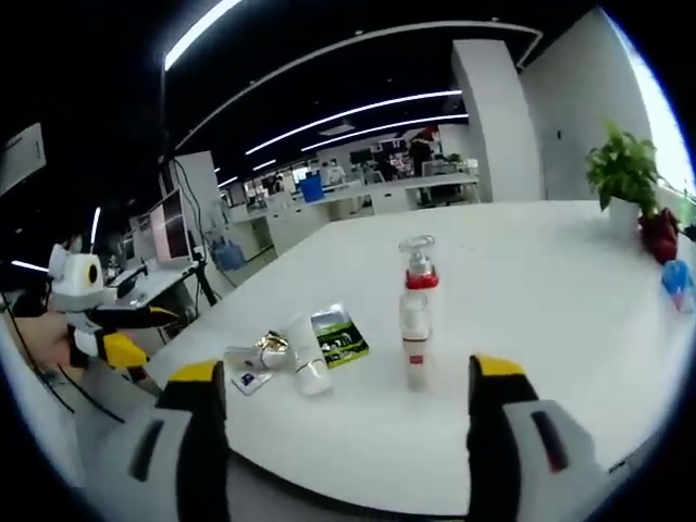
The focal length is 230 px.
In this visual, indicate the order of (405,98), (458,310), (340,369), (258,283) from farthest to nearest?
1. (405,98)
2. (258,283)
3. (458,310)
4. (340,369)

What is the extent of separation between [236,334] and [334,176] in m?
5.14

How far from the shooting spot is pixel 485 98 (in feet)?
5.54

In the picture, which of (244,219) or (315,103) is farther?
(315,103)

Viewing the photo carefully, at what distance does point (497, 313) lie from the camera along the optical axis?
1.007 feet

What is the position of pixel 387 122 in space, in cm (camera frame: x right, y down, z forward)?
(107.7, -351.7, 500.5)

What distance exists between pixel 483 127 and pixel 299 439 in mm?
2853

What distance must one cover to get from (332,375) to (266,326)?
21.3cm

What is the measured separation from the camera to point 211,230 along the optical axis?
3684mm

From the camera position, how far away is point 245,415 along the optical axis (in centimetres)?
23.7

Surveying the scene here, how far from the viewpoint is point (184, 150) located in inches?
140.42

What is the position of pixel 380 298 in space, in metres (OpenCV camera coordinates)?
(0.070, 0.078, 0.452)

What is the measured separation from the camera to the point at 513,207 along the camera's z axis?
2.698ft

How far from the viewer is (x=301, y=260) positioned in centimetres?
80.1

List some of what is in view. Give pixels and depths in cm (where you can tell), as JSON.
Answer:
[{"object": "green-and-black label", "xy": [344, 342], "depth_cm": 35.1}, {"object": "small sachet", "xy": [248, 381], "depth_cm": 29.8}, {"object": "potted plant", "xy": [623, 169]}, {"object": "red collar", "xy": [414, 285], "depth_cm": 23.3}]

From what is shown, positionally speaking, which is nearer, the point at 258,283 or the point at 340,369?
the point at 340,369

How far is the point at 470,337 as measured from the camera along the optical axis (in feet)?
0.93

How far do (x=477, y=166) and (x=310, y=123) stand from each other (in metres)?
3.69
